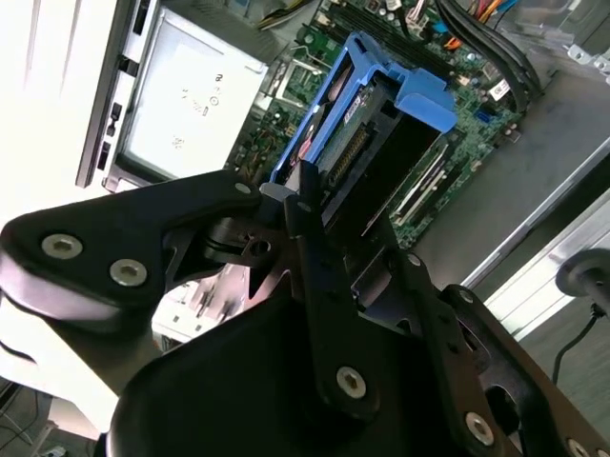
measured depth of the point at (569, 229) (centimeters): 49.3
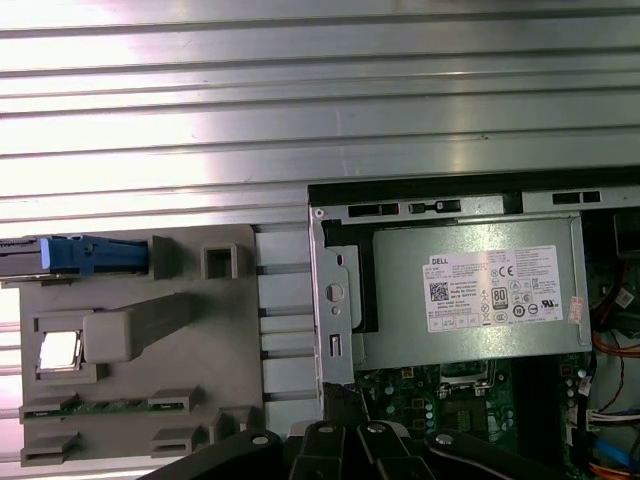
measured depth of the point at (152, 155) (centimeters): 37.3
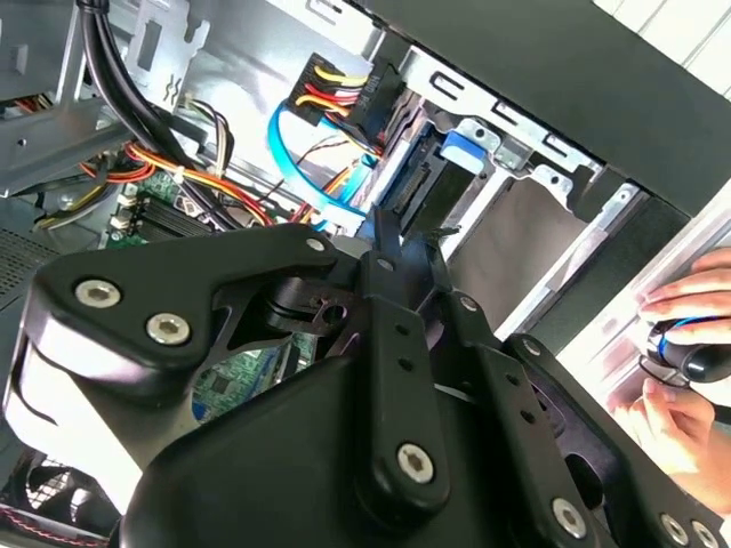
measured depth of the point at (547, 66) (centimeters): 14.4
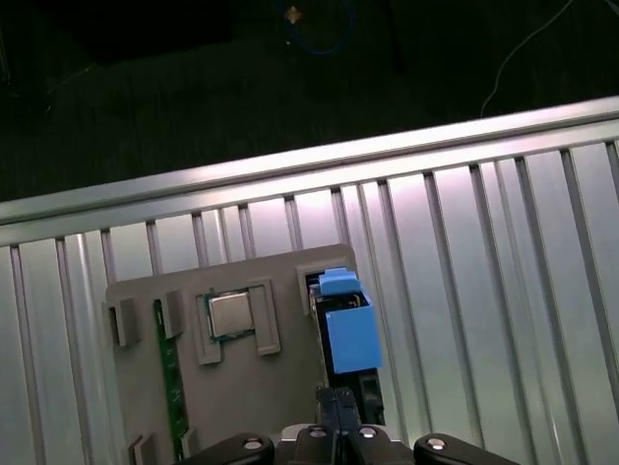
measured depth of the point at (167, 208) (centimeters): 32.4
